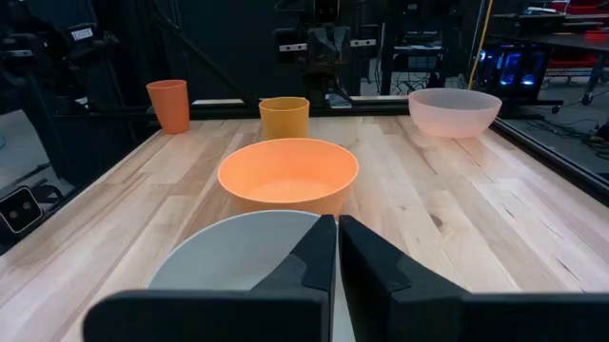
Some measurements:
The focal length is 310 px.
* **the orange bowl near (292, 174) lateral offset:** left: 0.032 m
